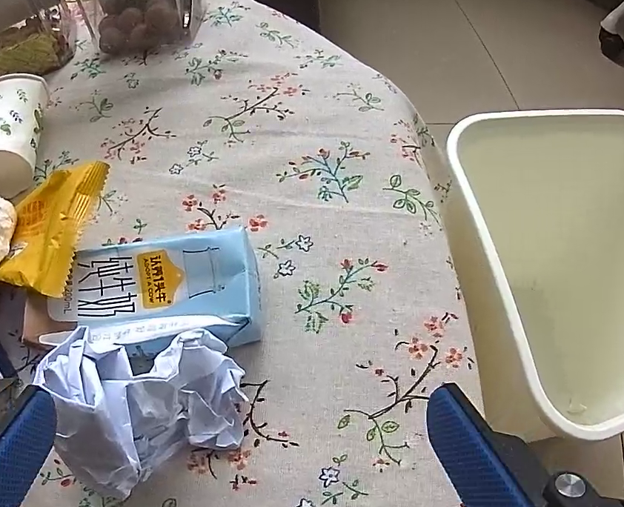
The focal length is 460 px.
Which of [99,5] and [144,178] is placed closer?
[144,178]

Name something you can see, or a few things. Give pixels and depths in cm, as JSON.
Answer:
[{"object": "crumpled paper ball", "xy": [144, 403], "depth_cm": 15.7}, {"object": "cream trash bin", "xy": [599, 262], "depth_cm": 40.5}, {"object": "light-blue milk carton", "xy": [170, 285], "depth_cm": 21.1}]

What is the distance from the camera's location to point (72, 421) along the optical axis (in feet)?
0.44

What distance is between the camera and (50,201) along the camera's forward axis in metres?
0.22

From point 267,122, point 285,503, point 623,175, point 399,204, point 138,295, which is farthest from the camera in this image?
point 623,175

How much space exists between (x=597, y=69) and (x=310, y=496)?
98.7 centimetres

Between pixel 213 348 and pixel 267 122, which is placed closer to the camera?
pixel 213 348

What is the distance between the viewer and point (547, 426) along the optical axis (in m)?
0.21

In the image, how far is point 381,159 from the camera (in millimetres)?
285

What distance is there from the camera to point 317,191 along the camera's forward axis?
0.895 feet

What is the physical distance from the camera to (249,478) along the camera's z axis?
19.2 centimetres

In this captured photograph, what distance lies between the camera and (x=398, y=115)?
0.31 m

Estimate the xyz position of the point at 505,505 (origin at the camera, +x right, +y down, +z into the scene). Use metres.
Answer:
(0.039, 0.047, 0.072)

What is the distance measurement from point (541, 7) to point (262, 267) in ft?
3.47

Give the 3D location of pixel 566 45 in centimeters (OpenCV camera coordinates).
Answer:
(56.8, -44.4, 80.8)

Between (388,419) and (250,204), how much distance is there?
0.14 metres

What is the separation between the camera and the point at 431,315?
235mm

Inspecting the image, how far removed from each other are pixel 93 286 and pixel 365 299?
13.9cm
